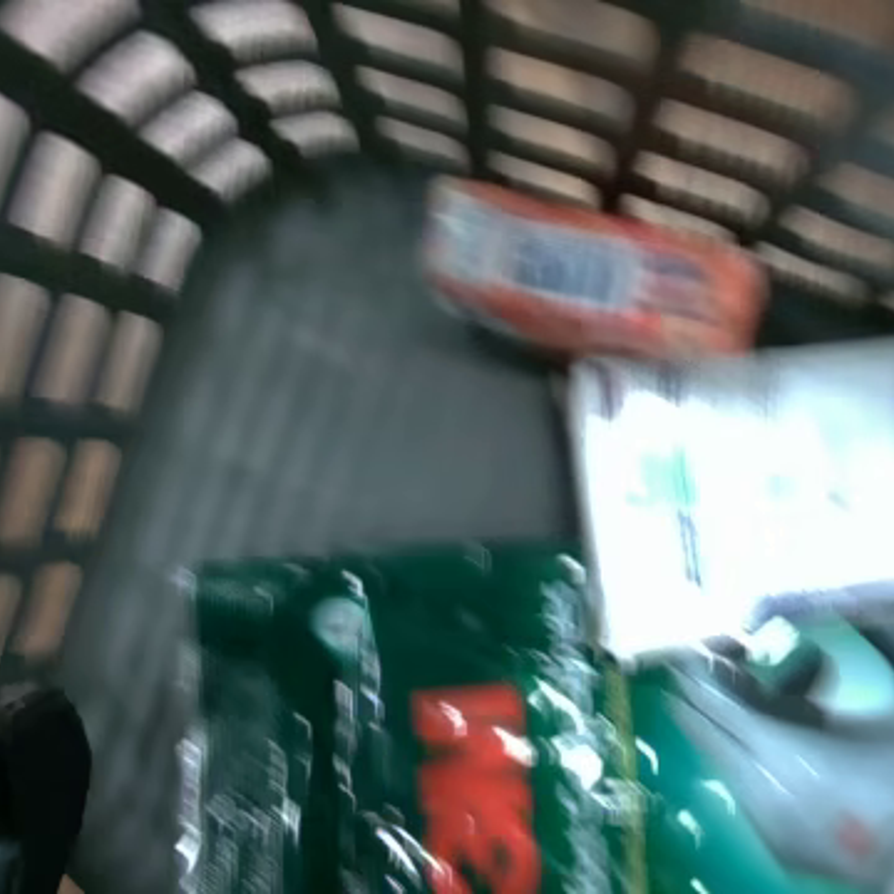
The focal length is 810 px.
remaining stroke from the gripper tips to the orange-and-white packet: 107 mm
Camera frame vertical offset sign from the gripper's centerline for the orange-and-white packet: up
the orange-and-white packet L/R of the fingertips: right
